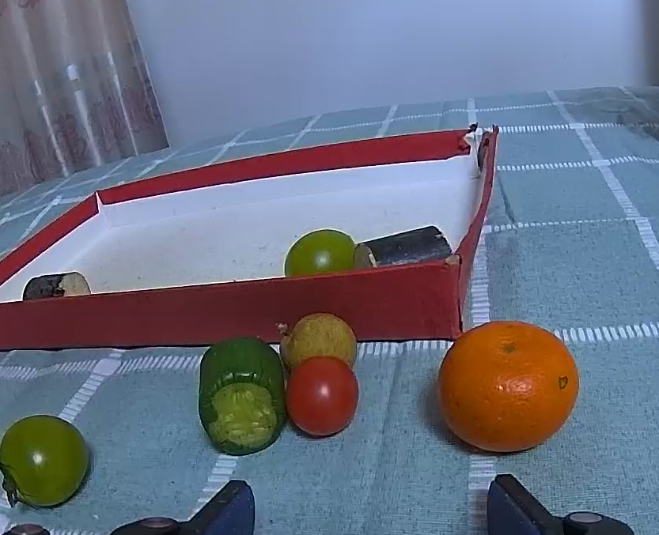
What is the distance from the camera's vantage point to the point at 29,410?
25.2 centimetres

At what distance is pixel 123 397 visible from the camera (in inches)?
9.65

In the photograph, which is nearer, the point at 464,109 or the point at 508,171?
the point at 508,171

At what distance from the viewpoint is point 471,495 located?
15.8cm

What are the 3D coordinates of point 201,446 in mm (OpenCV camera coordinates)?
(-47, 64, 205)

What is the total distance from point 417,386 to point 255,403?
0.059 meters

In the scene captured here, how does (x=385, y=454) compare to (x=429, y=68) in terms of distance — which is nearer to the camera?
(x=385, y=454)

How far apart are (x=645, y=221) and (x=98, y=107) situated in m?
1.335

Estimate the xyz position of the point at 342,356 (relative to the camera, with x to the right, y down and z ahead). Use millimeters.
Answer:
(5, 32, 210)

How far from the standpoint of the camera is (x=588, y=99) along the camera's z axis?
1.818 ft

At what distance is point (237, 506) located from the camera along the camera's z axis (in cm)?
11.7

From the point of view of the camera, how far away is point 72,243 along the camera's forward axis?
43.3cm

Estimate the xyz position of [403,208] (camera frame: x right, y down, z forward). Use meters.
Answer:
(0.044, -0.036, 0.355)

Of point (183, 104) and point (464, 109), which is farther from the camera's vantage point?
point (183, 104)

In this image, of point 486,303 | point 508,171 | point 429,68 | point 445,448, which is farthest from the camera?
point 429,68

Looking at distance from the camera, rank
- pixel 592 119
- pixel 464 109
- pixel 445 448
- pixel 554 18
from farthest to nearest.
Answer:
pixel 554 18 → pixel 464 109 → pixel 592 119 → pixel 445 448

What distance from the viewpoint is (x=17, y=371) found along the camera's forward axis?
28.9cm

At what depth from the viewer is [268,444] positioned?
196mm

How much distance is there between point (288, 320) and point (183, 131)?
4.183 ft

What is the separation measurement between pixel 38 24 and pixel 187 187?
3.425 ft

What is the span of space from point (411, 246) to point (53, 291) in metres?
0.188

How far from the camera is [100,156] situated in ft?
4.443

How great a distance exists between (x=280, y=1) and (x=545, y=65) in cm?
54.5
